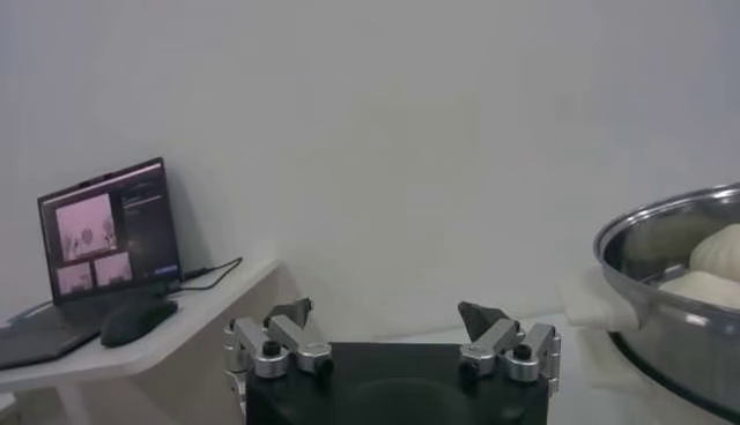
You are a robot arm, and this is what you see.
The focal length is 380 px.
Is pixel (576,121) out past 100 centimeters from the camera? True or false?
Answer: false
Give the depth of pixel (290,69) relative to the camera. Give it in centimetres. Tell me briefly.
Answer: 69.5 centimeters from the camera.
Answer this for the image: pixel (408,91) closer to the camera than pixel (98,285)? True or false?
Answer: true
